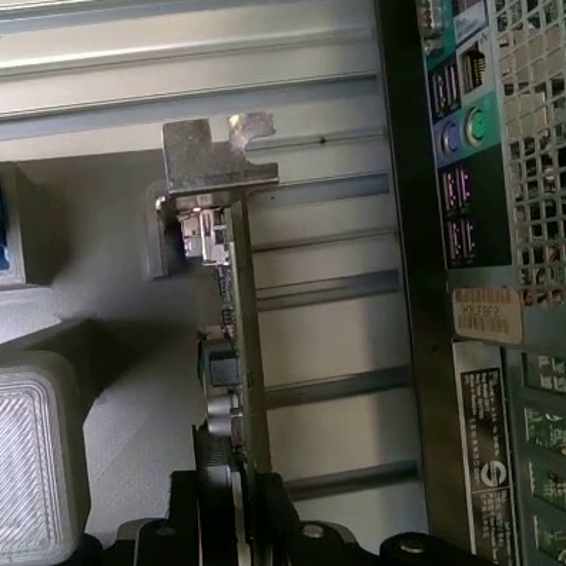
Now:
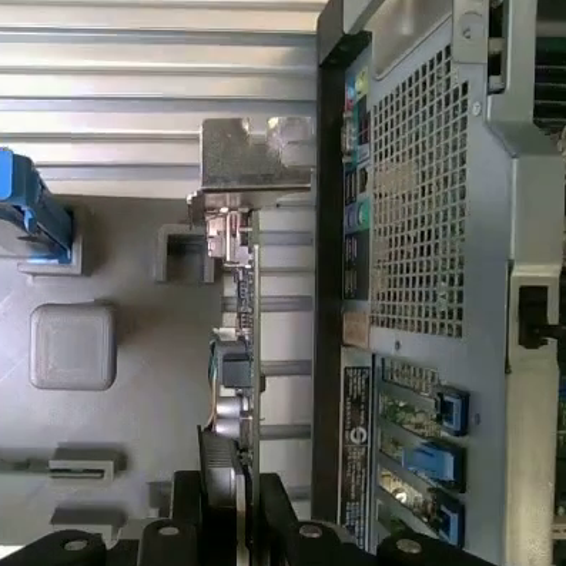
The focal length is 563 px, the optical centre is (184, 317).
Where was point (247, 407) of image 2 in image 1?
moved
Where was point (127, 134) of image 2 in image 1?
[81, 59]
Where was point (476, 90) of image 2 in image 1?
out of view
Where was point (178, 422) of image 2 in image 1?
hidden
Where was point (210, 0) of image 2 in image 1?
out of view
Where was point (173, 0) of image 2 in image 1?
out of view
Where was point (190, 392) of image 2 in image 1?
hidden
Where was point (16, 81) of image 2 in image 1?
out of view
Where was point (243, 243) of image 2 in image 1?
moved
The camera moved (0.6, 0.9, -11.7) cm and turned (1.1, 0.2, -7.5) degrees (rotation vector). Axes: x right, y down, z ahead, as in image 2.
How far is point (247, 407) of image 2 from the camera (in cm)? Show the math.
Same point in image 1: it moved, so can't triangulate
Depth by eye ~ 14.5 cm
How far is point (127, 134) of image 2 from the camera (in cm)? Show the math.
Same point in image 1: (81, 59)
Lens distortion: small
Without the rotation = (81, 59) rotated by (-1.1, -0.2, 7.5) degrees = (113, 61)
Disparity in y = 61 - 134 = -73 px
Pixels from centre = 61 - 317 = -256 px
Depth = (focal length * move down - pixels from centre * move ahead) / disparity = (563 * 0.9 - (-256) * (-11.7)) / (-73) = (506.7 - 2995.2) / (-73) = -2488.5 / (-73) = 34.1 cm
